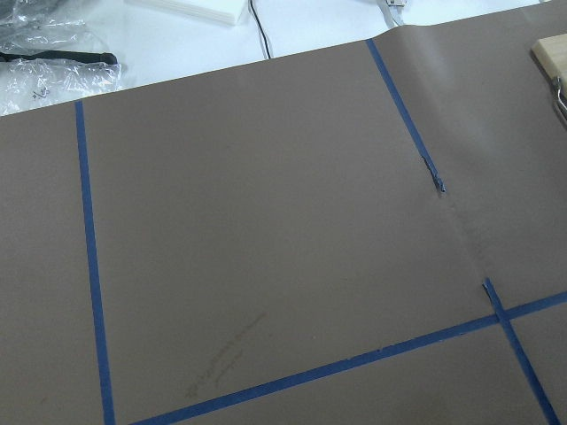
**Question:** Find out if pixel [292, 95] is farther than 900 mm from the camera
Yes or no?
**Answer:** no

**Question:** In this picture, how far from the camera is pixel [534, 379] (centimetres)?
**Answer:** 40 cm

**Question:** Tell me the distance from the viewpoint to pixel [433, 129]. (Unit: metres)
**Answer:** 0.52 m

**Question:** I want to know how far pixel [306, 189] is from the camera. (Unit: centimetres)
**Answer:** 48 cm

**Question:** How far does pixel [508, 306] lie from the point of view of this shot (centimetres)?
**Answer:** 43 cm

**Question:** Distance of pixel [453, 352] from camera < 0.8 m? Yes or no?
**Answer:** yes

